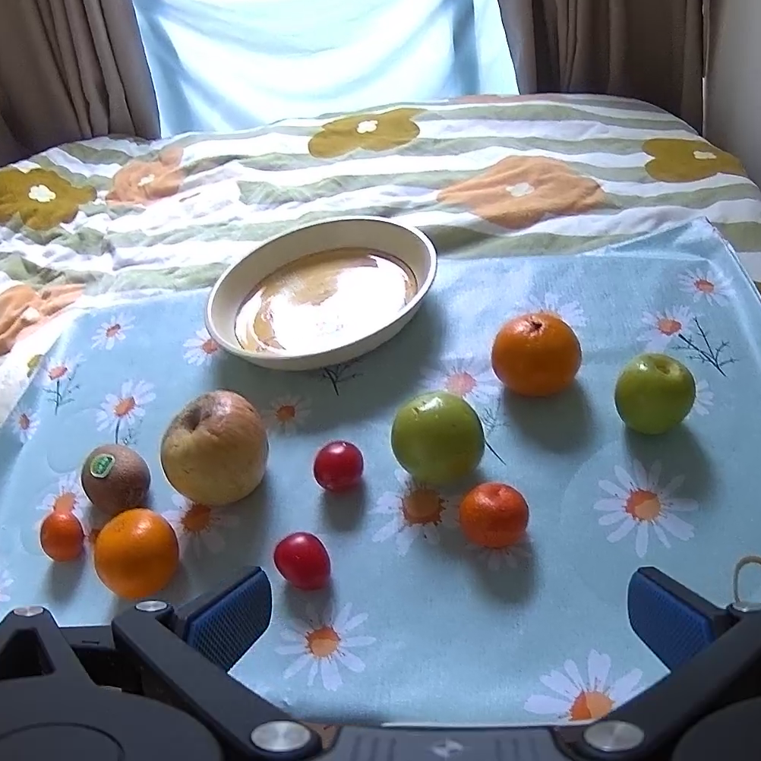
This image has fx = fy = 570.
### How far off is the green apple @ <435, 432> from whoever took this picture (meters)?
0.326 m.

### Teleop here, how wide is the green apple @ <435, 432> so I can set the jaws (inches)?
2.1 in.

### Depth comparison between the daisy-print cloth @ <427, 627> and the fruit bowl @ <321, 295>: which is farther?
The fruit bowl.

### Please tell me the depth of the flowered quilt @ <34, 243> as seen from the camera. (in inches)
39.9 in.

